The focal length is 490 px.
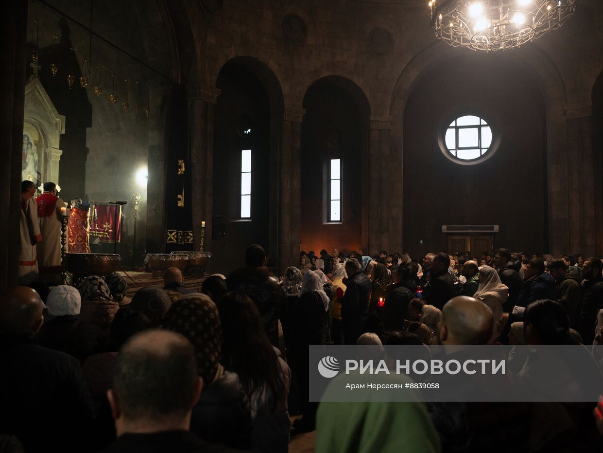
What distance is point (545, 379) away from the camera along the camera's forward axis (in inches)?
93.6

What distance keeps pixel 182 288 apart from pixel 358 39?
50.7 ft

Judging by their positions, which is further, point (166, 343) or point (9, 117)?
point (9, 117)

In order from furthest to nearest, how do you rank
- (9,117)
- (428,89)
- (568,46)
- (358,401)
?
(428,89) → (568,46) → (9,117) → (358,401)

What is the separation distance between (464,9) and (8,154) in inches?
382

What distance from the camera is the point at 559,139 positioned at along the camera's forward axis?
667 inches

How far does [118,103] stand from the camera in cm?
1465

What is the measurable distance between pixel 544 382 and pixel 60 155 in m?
15.2

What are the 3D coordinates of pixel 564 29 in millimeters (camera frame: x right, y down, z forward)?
(9008, -6741, 16674)

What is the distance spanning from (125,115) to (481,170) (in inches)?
519

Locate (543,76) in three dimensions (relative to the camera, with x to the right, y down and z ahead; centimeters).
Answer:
(852, -526, 1710)

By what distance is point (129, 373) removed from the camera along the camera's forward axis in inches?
51.1

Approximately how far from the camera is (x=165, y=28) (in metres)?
13.7

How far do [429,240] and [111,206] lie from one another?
38.4ft

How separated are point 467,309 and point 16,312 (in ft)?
6.77

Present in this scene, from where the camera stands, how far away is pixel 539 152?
60.6 feet

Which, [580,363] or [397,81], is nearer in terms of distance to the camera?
[580,363]

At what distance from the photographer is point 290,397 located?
5401mm

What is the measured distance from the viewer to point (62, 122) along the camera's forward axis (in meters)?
14.7

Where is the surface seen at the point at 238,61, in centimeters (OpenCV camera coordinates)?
(-207, -544, 1625)

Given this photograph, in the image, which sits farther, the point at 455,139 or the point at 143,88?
the point at 455,139

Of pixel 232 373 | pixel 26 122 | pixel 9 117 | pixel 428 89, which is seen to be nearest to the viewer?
pixel 232 373

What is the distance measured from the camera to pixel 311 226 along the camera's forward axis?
19.1m
